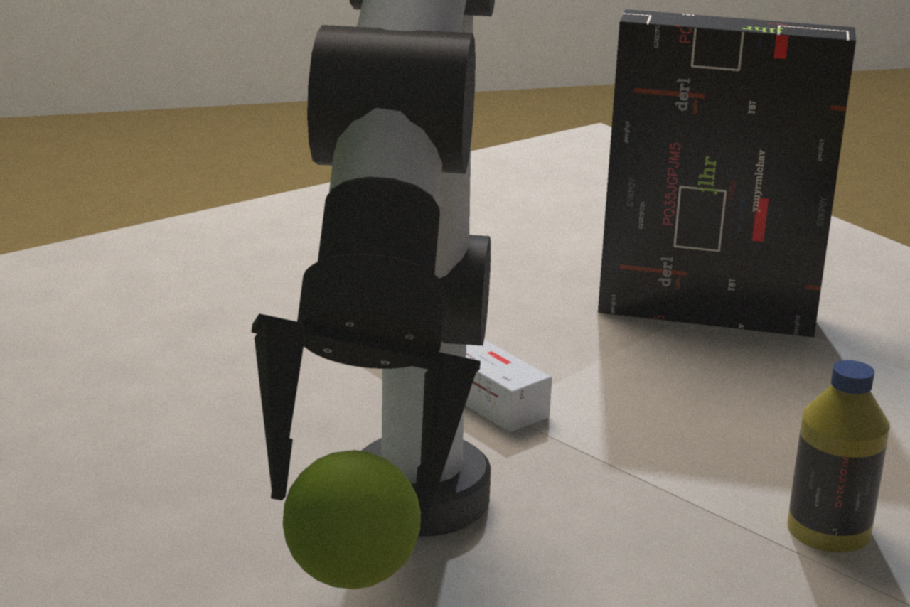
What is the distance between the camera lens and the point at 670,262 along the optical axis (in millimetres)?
1506

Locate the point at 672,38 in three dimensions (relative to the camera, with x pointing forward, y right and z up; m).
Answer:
(1.416, 0.200, 0.244)

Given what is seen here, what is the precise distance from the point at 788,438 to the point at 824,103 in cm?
31.6

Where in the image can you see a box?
(723, 169)

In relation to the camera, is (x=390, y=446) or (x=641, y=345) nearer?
(x=390, y=446)

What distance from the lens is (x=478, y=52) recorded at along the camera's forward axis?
4567 millimetres

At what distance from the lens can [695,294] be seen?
4.968 ft

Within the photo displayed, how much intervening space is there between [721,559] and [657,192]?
44.0cm

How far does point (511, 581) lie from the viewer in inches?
44.16

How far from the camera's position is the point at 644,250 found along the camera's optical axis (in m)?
1.506

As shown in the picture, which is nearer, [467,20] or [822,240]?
[467,20]

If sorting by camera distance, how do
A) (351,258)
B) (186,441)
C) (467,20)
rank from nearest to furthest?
(351,258) → (467,20) → (186,441)

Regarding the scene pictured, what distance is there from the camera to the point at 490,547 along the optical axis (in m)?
1.161

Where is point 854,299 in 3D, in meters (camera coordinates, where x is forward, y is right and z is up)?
(1.594, 0.413, 0.004)

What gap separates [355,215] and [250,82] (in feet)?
11.998

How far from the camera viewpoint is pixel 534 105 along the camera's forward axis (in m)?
4.511

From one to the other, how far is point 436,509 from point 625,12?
0.547 metres

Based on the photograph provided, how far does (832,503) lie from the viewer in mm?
1151
